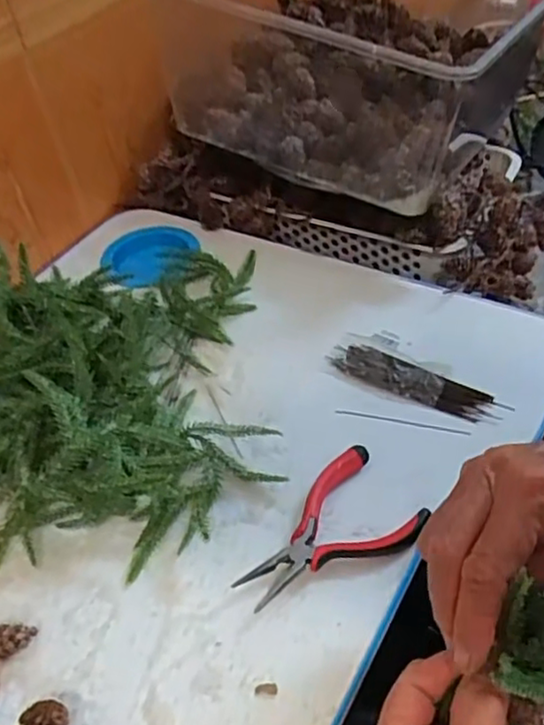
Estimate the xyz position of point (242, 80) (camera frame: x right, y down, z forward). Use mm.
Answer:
(-25, -263, 667)

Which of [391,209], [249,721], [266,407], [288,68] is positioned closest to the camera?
[249,721]

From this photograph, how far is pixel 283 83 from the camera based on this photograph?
658 mm

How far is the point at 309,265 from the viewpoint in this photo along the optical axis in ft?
2.102

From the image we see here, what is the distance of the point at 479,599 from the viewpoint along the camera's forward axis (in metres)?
0.271

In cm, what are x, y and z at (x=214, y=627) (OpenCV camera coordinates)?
(-3.5, 16.0, 39.6)

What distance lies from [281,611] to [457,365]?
0.769ft

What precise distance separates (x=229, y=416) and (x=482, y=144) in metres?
0.414

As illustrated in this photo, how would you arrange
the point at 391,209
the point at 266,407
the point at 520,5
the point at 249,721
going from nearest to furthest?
the point at 249,721
the point at 266,407
the point at 391,209
the point at 520,5

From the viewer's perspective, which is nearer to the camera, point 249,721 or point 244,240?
point 249,721

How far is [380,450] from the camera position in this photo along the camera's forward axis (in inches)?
18.66

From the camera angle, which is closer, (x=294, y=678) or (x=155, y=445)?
(x=294, y=678)

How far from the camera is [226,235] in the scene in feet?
2.243

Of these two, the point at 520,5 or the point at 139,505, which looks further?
the point at 520,5

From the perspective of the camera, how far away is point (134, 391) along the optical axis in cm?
50.9

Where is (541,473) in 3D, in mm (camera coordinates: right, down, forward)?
(116, 48, 277)

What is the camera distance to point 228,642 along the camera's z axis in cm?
38.8

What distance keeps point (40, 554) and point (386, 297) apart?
34.2cm

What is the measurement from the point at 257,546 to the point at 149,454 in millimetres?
95

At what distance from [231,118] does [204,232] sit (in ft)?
0.365

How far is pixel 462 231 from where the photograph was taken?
605mm

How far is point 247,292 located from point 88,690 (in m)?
0.343

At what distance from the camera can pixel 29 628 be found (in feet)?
1.314
